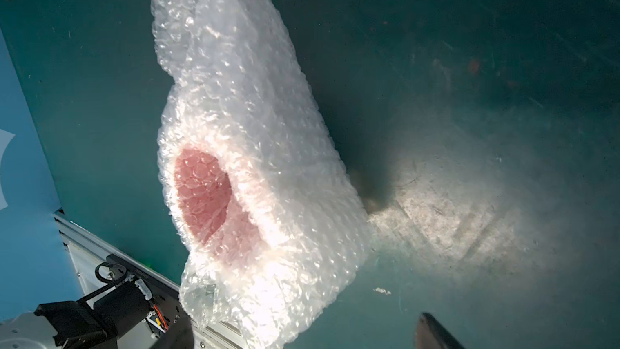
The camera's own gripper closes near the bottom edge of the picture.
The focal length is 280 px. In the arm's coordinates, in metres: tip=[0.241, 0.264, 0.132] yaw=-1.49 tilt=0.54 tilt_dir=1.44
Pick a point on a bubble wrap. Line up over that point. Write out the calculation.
Bubble wrap: pixel (260, 196)
Where the gripper would land: (387, 206)
Gap right in the picture: about -0.042 m
Gap up in the picture: about 0.029 m
Picture right, in the arm's axes = (cos(yaw), sin(yaw)) = (cos(-1.49), sin(-1.49)) = (0.081, -0.997)
Picture up, in the arm's axes = (-sin(yaw), cos(yaw)) = (0.997, 0.081)
Move = gap right * picture right + gap up * picture up = -0.042 * (0.081, -0.997) + 0.029 * (0.997, 0.081) = (0.026, 0.044) m
New position = tip + move = (0.241, 0.264) + (0.026, 0.044) = (0.267, 0.308) m
Distance to move = sqrt(0.026^2 + 0.044^2) = 0.051 m
Lined up before the move (within 0.02 m)? 0.051 >= 0.02, so no
